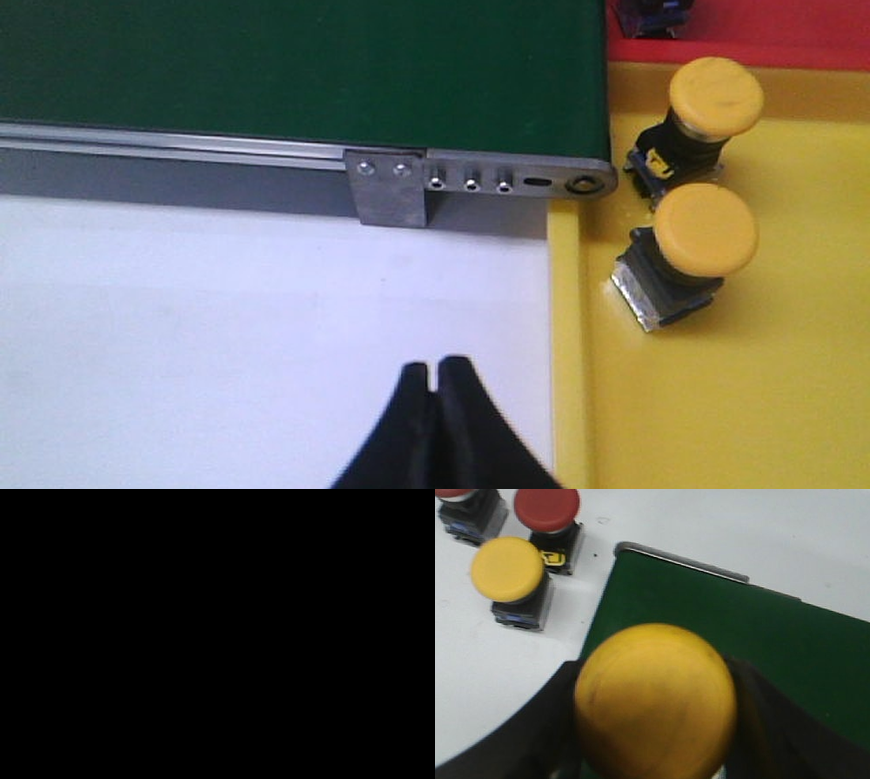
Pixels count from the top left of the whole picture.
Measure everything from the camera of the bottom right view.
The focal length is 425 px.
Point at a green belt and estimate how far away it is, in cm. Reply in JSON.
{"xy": [808, 654], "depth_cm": 23.9}
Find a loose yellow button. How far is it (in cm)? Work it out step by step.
Pixel: (506, 569)
Endpoints: (471, 569), (543, 569)
Span in pixels = 543 - 471 = 72 px
Real span ≈ 3.7 cm
Distance from the camera = focal length × real span / span in pixels = 425 × 3.7 / 72 = 21.8 cm
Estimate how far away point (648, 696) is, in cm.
9.8
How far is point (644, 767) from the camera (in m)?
0.096
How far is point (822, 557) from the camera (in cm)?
33.8
